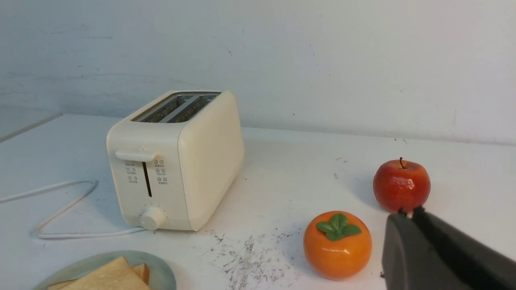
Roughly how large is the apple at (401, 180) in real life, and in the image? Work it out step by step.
Physical size ≈ 7.9 cm
Edge pixels: (401, 157), (401, 209)
Size in pixels = 209 − 157 = 52 px
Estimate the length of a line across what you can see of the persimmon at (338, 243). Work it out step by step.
Physical size ≈ 8.2 cm
Edge pixels: (305, 255), (370, 233)
Size in pixels = √((370 − 305)² + (255 − 233)²) = 69 px
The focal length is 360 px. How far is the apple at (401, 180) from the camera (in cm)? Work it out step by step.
Distance from the camera = focal length × physical size ÷ size in pixels = 360 × 7.9 ÷ 52 = 54.7 cm
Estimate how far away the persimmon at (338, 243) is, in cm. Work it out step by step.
Distance from the camera = focal length × physical size ÷ size in pixels = 360 × 8.2 ÷ 69 = 42.8 cm
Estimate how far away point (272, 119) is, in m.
0.895
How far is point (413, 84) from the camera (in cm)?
73.9
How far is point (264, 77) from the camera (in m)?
0.853
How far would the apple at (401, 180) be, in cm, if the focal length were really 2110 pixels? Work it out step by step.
Distance from the camera = focal length × physical size ÷ size in pixels = 2110 × 7.9 ÷ 52 = 320.6 cm
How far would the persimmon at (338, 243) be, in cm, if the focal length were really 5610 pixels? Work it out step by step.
Distance from the camera = focal length × physical size ÷ size in pixels = 5610 × 8.2 ÷ 69 = 666.7 cm
